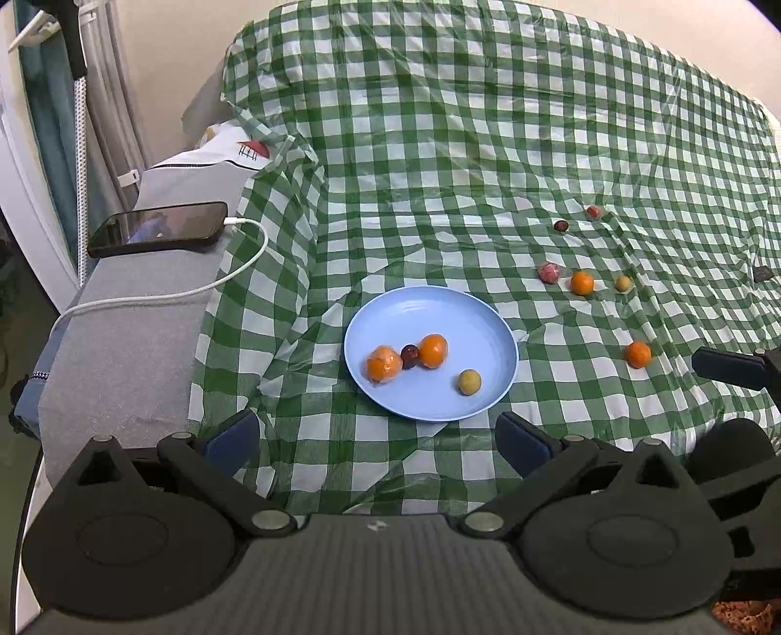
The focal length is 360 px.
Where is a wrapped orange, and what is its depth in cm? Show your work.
Position in the image: (384, 364)
Edges: (368, 379), (396, 351)
Apparent size = √((396 − 368)² + (379 − 351)²) = 40 px
True size ≈ 4.2 cm
Distance = focal length × true size ÷ apparent size = 360 × 4.2 ÷ 40 = 37.8 cm
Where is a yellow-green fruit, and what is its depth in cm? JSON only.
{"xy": [470, 381], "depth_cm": 38.0}
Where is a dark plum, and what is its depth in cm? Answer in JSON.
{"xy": [410, 355], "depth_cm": 39.7}
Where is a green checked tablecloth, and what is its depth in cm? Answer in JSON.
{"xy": [439, 171], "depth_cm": 66.2}
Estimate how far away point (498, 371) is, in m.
0.402
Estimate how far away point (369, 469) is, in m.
0.321
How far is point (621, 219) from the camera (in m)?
0.641
